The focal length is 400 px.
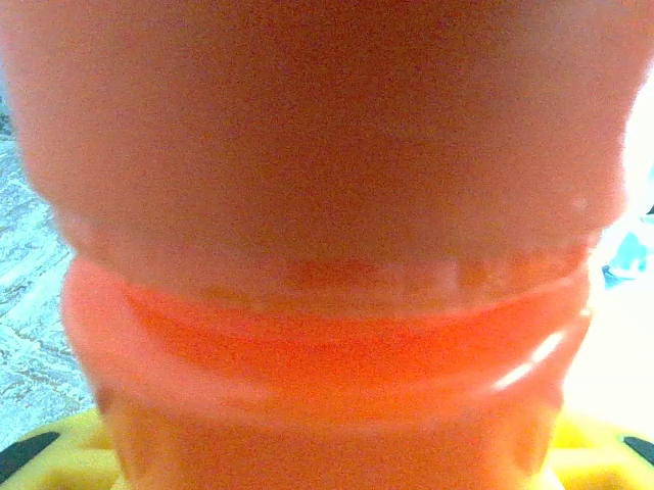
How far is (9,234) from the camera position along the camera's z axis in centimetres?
40.5

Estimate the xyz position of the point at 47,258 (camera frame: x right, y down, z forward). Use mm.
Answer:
(-284, 13, 396)

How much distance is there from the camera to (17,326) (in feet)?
1.11

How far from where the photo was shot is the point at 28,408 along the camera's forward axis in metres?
0.29

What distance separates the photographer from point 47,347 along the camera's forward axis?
331 millimetres

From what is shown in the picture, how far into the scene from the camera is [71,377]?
0.32 metres

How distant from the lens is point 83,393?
314 mm

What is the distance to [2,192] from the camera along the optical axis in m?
0.44

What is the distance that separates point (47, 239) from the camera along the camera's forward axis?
0.41m
